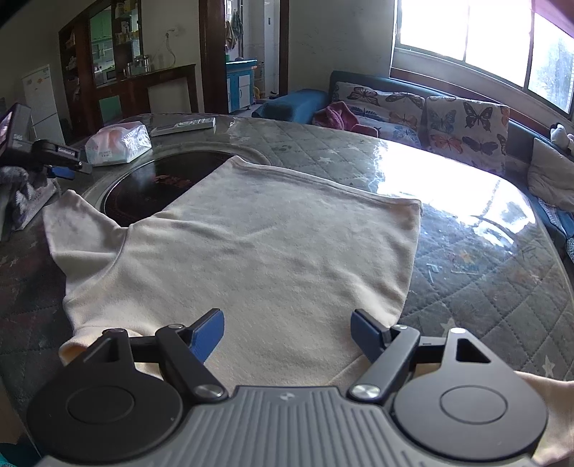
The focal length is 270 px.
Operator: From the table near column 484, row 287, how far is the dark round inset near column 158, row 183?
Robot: ~44.6 cm
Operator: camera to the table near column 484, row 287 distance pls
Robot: ~21.6 cm
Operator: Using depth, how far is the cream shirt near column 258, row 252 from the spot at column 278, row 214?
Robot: ~6.1 cm
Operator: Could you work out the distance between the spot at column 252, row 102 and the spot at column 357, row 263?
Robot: ~381.6 cm
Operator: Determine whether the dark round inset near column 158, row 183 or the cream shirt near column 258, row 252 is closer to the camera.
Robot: the cream shirt
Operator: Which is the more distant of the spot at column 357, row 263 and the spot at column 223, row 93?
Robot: the spot at column 223, row 93
